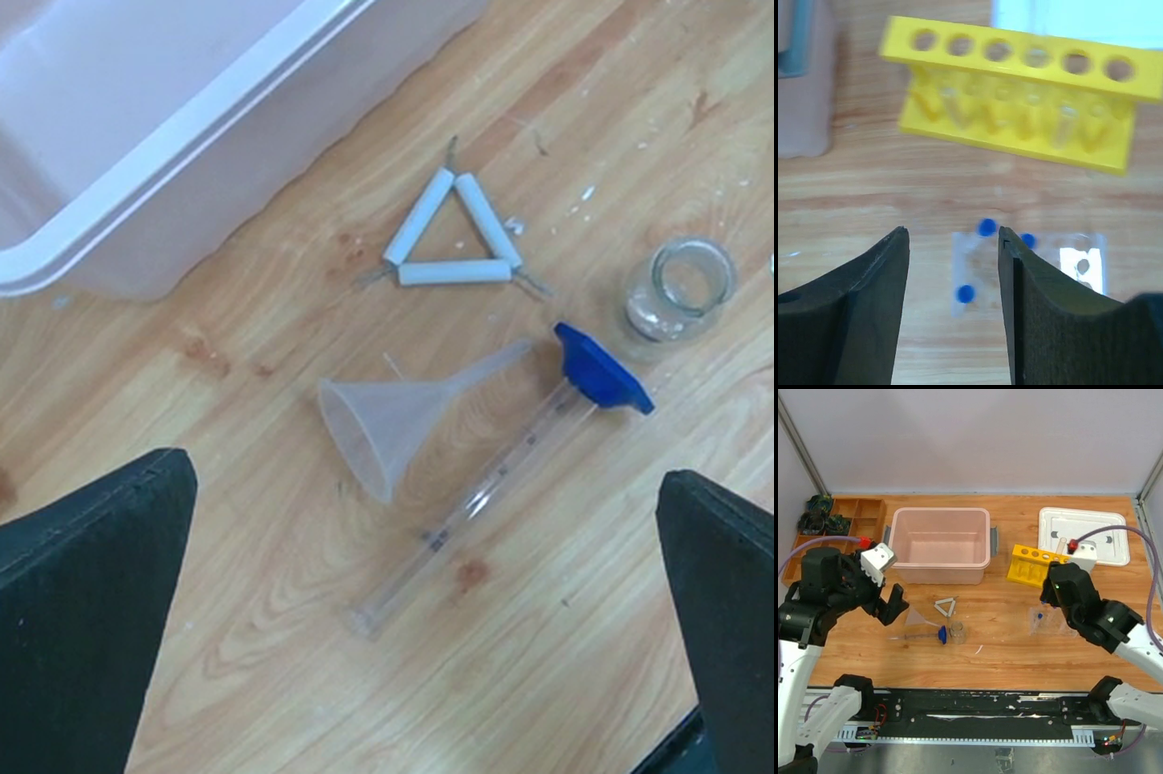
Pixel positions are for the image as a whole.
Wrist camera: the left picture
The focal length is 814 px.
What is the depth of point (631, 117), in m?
0.417
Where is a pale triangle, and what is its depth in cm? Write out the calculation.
Pixel: (455, 270)
Endpoints: (389, 265), (491, 205)
Size in pixels = √((491 - 389)² + (265 - 205)²) = 118 px
Actual size ≈ 5.9 cm
Depth = focal length · actual size / size in pixels = 814 · 5.9 / 118 = 40.7 cm
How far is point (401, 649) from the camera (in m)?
0.383
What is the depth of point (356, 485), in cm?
39.5
